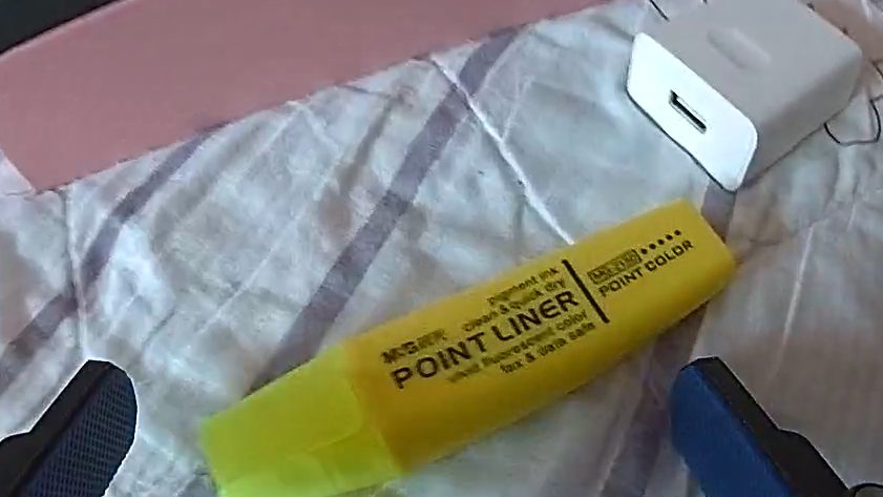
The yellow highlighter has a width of 2.4 cm.
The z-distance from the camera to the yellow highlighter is 9.8 cm.
